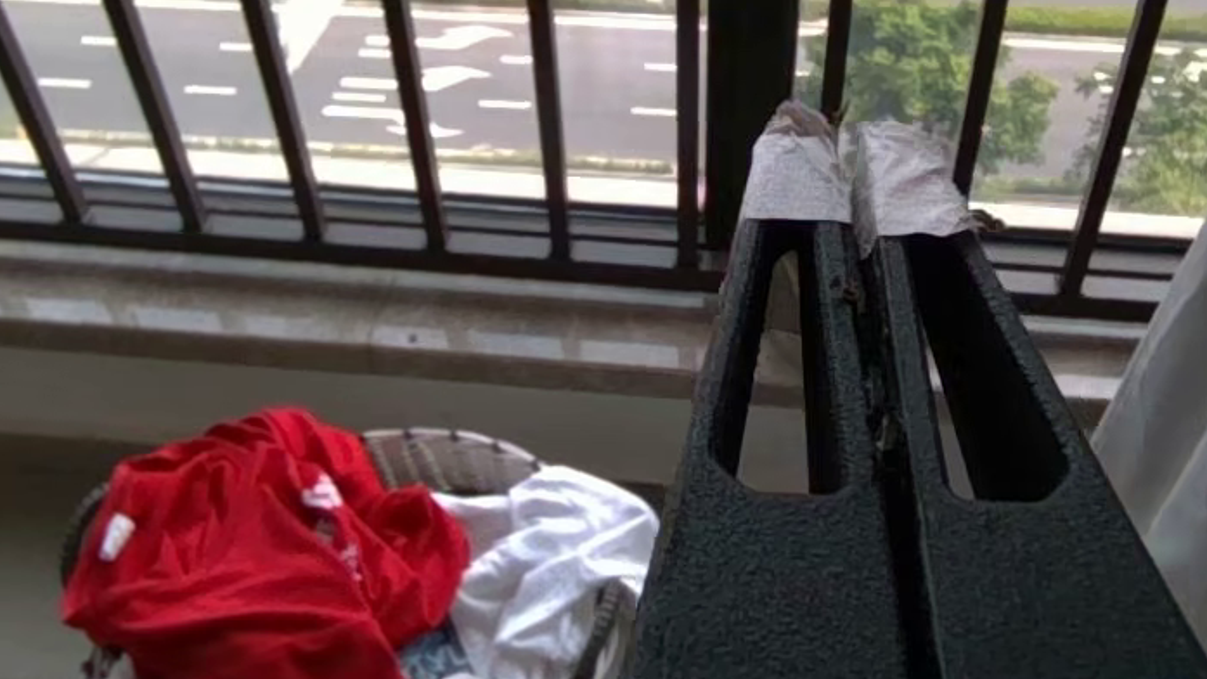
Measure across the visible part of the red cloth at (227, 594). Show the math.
True size ≈ 26.4 cm
Endpoints: (65, 592), (452, 599)
Size in pixels = √((452 − 65)² + (599 − 592)²) = 387 px
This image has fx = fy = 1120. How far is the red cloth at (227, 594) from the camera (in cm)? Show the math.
Distance from the camera = focal length × true size / size in pixels = 1120 × 26.4 / 387 = 76.4 cm
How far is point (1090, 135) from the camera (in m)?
1.06
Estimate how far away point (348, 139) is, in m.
1.12
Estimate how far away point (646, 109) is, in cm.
109.3
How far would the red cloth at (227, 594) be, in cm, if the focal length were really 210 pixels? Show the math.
Distance from the camera = focal length × true size / size in pixels = 210 × 26.4 / 387 = 14.3 cm
